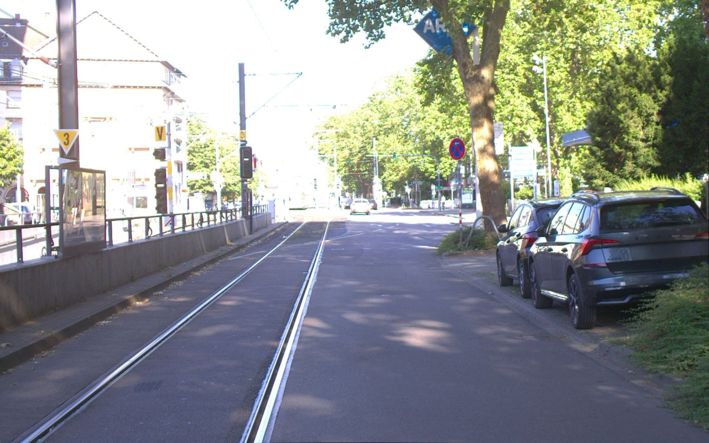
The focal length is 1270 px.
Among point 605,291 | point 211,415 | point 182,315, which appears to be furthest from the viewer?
point 182,315

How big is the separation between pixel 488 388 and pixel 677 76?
35.2 m

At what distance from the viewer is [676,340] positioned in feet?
34.7

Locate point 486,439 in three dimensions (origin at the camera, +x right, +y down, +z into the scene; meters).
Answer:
(0.82, 1.35, 7.76)

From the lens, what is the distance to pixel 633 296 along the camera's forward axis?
45.6 ft

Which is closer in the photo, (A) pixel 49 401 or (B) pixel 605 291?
(A) pixel 49 401

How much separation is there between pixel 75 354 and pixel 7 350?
0.90m

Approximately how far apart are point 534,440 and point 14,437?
10.9 feet

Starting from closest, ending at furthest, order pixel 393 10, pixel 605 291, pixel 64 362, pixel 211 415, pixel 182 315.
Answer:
1. pixel 211 415
2. pixel 64 362
3. pixel 605 291
4. pixel 182 315
5. pixel 393 10

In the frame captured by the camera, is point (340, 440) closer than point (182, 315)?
Yes

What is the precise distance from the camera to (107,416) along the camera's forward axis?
867 centimetres

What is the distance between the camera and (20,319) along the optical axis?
13.7 meters

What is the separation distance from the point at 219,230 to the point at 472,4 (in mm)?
10288

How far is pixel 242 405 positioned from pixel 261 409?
10.8 inches

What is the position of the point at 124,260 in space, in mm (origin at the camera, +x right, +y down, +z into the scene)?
(-3655, 693, 20339)

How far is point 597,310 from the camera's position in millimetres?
14224

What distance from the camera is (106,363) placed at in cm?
1172

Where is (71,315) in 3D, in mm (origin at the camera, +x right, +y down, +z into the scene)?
(-3308, 1151, 14929)

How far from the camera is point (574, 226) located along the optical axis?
15429 millimetres

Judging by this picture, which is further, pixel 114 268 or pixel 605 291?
pixel 114 268

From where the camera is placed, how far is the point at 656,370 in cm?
1058

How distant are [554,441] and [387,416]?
1281 millimetres

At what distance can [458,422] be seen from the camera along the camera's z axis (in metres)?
8.36
